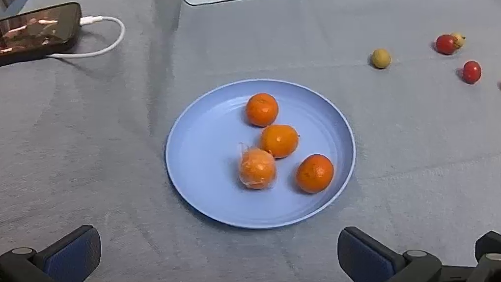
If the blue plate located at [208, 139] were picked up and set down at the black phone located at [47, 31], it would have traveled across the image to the left.
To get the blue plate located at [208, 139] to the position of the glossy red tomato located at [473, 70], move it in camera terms 37.0 cm to the right, 9.7 cm up and 0.9 cm forward.
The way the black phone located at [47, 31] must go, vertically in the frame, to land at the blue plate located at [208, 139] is down.
